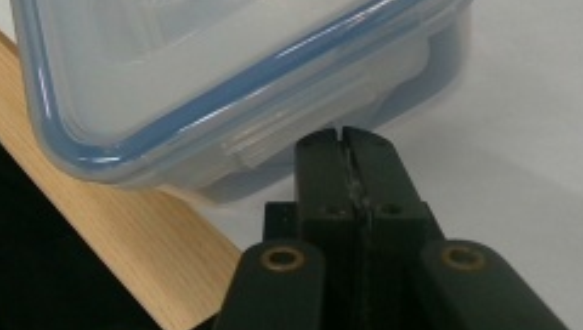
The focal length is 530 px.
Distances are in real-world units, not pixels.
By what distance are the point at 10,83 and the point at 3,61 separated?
0.038 ft

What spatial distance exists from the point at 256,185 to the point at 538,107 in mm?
77

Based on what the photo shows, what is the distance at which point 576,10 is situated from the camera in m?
0.124

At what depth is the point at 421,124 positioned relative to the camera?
13.4 cm

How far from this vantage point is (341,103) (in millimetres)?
113

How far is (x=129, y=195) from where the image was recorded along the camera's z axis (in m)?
0.167

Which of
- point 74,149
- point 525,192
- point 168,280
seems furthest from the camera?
point 168,280

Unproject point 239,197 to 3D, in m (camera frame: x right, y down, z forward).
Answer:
(-0.015, 0.009, 0.153)

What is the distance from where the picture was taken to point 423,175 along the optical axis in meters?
0.132

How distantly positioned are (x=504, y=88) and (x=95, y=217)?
12.7 centimetres

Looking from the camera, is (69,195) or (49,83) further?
(69,195)

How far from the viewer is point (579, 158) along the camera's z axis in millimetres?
123

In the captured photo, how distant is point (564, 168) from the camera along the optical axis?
0.124 m

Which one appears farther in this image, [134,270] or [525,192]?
[134,270]

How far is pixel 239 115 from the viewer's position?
93 millimetres

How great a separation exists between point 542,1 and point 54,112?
0.378 feet

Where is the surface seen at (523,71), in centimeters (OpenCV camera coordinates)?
(5.8, -2.4, 13.1)

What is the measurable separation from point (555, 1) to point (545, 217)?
5.3cm

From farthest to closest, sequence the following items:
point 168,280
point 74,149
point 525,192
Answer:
point 168,280 → point 525,192 → point 74,149

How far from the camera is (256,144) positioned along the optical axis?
10.8 cm

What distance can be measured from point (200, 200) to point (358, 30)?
87 millimetres

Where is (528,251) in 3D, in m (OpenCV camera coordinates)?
(0.055, 0.020, 0.123)

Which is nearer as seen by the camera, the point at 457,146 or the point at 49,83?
the point at 49,83
